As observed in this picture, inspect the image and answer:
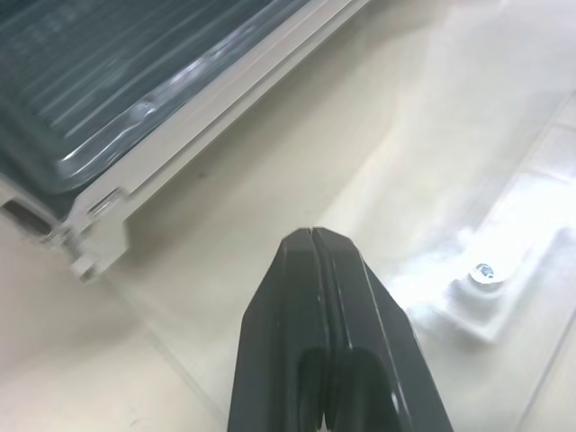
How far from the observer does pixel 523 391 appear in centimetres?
9.7

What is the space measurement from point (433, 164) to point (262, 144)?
7.9cm

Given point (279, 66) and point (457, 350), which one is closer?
point (457, 350)

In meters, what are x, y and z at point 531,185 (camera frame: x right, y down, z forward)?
(0.091, -0.012, 0.131)

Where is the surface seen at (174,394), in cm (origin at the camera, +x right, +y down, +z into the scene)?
(-3.8, 6.0, 11.9)

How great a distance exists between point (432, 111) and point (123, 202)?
14.0cm

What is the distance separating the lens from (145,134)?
0.129 metres

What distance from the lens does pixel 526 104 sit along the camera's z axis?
15.4 cm

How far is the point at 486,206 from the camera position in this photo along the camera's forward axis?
0.131 meters

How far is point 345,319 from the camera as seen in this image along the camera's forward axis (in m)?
0.063

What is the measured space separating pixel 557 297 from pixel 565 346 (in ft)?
0.047

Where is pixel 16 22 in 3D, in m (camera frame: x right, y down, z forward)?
(-0.157, -0.113, 0.203)

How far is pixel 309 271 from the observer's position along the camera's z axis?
0.071m

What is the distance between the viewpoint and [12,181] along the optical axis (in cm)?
10.7

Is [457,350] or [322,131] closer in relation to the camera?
[457,350]

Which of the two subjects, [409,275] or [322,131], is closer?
[409,275]

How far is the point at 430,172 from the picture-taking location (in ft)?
0.479

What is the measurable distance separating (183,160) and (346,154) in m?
0.073

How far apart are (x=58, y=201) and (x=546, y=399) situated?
0.156 metres

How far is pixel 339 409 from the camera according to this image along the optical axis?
2.48 inches

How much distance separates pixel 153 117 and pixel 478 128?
0.446ft
